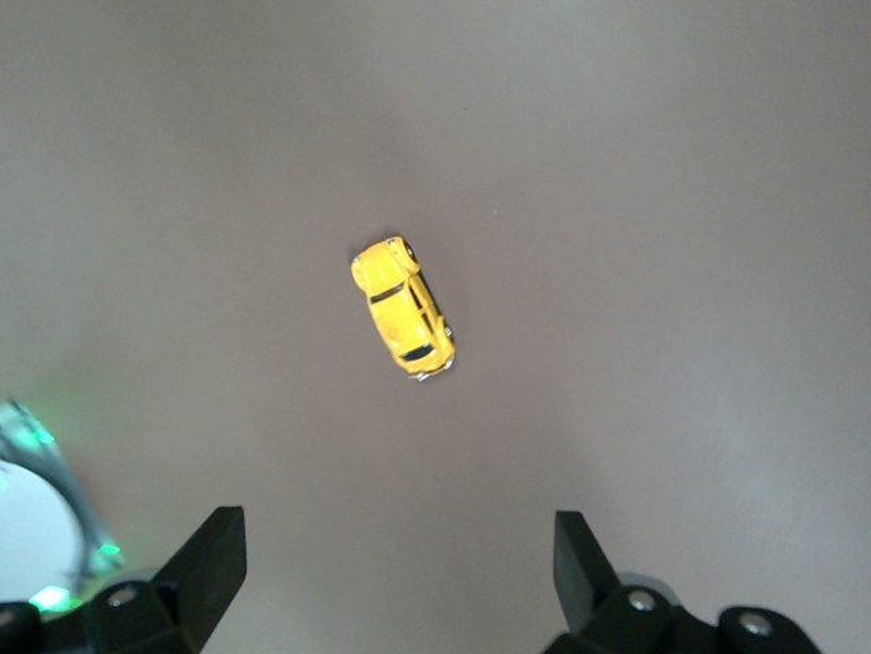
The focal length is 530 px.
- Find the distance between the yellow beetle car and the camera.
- Around 15.3 in
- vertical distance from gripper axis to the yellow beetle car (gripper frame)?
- 1.2 in up
